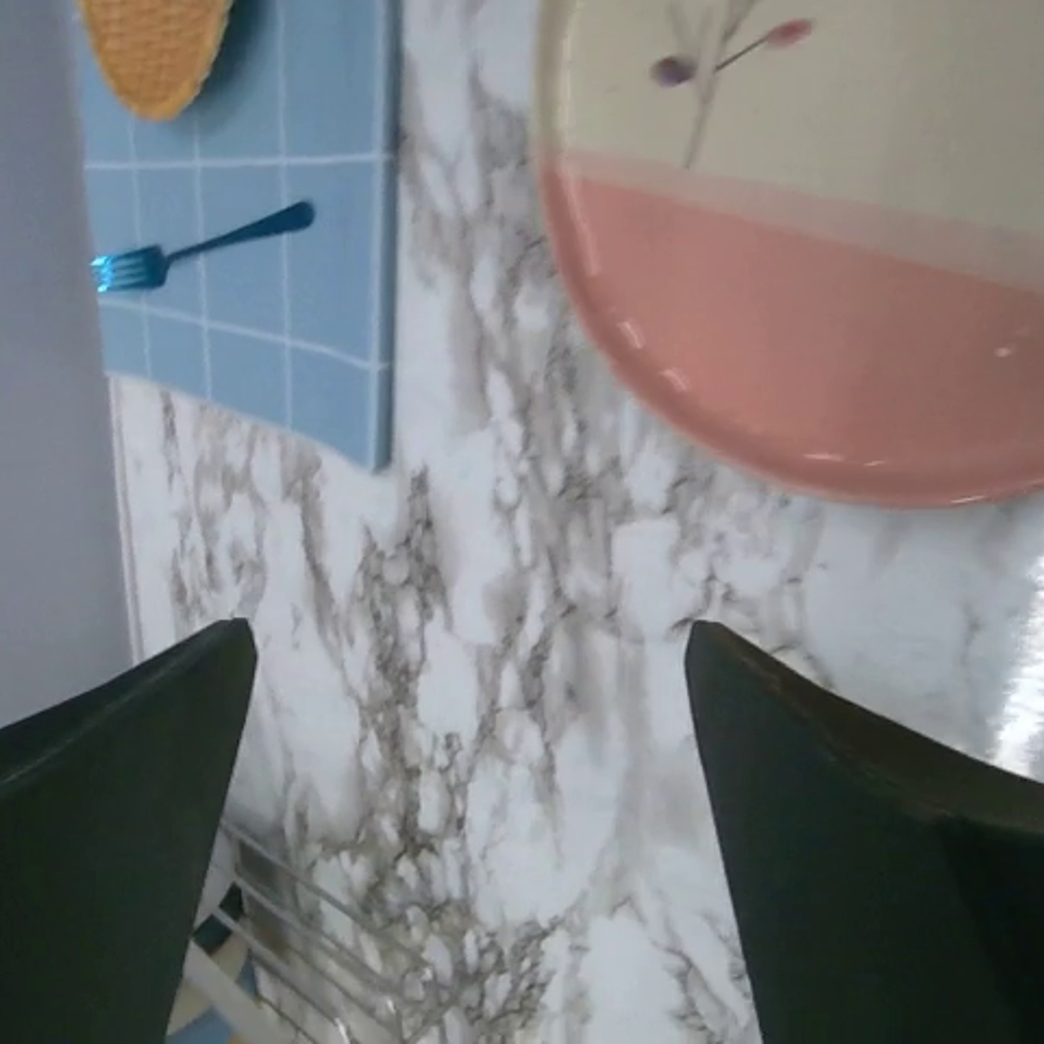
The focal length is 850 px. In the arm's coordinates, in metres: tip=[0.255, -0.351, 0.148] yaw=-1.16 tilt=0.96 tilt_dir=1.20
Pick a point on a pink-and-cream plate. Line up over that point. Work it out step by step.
Pink-and-cream plate: at (873, 238)
Going straight down, the gripper lands at: (824, 509)
Error right in the image ≈ 0.015 m
Error up in the image ≈ 0.072 m
Image right, in the arm's axes = (cos(yaw), sin(yaw)) = (cos(-1.16), sin(-1.16)) = (0.399, -0.917)
Image up, in the arm's axes = (-sin(yaw), cos(yaw)) = (0.917, 0.399)
Move = error right × image right + error up × image up = 0.015 × (0.399, -0.917) + 0.072 × (0.917, 0.399) = (0.072, 0.015) m
Target = tip + move = (0.255, -0.351) + (0.072, 0.015) = (0.327, -0.336) m
Distance to move = √(0.072² + 0.015²) = 0.074 m
Lined up before the move (within 0.02 m)? 0.074 ≥ 0.02, so no
